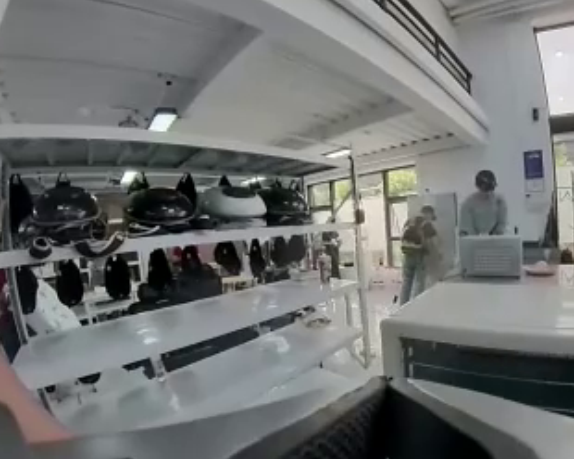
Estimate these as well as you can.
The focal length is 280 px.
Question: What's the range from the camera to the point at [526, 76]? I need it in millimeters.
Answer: roughly 3208 mm

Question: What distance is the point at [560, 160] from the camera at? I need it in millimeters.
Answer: roughly 2967 mm

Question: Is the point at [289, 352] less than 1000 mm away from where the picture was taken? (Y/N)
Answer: N

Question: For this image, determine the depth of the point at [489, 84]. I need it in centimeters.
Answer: roughly 373.0 cm

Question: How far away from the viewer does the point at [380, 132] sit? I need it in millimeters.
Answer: roughly 4597 mm

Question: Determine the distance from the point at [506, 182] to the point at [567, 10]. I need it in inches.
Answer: roughly 131.5 in

